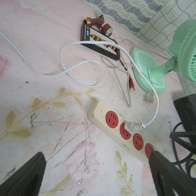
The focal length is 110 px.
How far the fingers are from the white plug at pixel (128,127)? about 18.0 centimetres
